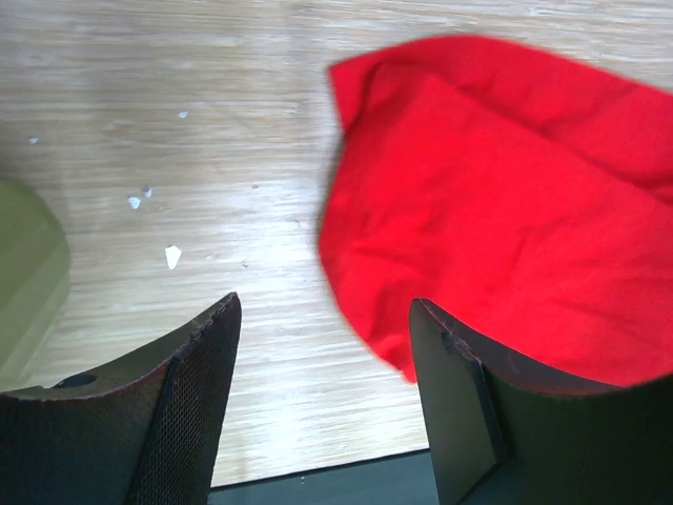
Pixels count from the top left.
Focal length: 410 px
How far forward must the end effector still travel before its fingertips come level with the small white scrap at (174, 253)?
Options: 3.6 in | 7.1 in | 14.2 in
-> 3.6 in
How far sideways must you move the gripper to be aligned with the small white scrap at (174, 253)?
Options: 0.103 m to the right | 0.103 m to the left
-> 0.103 m to the left
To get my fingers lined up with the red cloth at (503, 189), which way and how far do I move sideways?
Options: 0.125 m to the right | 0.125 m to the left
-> 0.125 m to the right
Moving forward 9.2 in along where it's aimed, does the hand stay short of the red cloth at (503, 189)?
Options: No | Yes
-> No
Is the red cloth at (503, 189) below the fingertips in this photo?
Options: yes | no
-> no
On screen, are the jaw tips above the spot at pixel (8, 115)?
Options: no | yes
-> no
